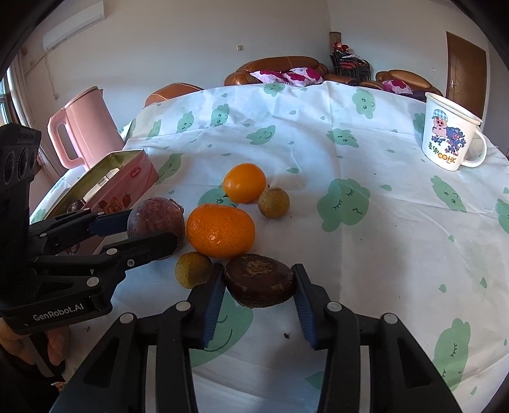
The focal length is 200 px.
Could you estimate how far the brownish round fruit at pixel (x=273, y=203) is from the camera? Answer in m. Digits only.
0.153
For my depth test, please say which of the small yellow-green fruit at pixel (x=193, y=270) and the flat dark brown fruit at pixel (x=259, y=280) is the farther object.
small yellow-green fruit
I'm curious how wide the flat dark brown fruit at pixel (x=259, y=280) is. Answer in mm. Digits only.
38
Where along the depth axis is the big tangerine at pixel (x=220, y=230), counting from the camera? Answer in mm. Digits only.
118
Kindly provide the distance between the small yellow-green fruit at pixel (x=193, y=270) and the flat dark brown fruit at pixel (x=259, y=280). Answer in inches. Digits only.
1.9
